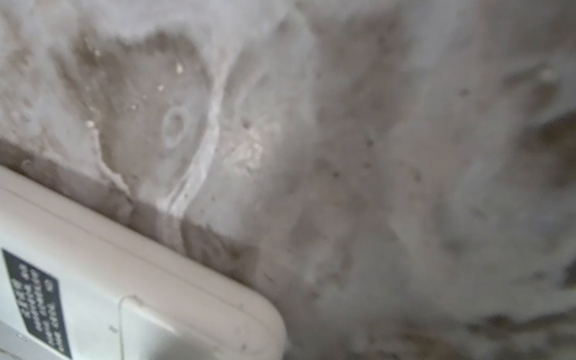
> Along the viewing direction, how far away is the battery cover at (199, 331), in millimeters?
Roughly 72 mm
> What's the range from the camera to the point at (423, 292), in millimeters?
Roughly 71 mm
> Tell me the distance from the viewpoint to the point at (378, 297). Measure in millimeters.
Roughly 74 mm
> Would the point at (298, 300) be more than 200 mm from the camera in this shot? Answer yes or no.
No
